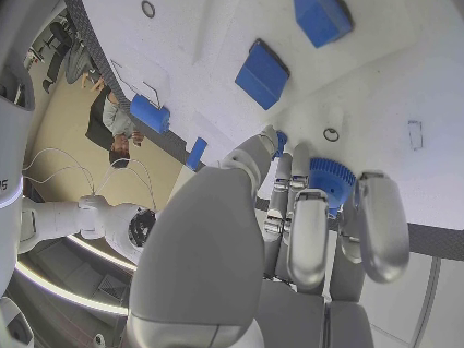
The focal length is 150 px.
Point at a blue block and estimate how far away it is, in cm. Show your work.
Position in the image: (262, 74)
Edges: (247, 60), (281, 92)
Size in the image = √((281 − 247)² + (92 − 60)²) = 47 px
Physical size ≈ 2.0 cm
Depth = focal length × physical size ÷ size in the image = 150 × 2.0 ÷ 47 = 6.4 cm
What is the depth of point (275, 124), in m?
0.118
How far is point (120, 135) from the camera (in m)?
1.021
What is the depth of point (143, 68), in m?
0.109
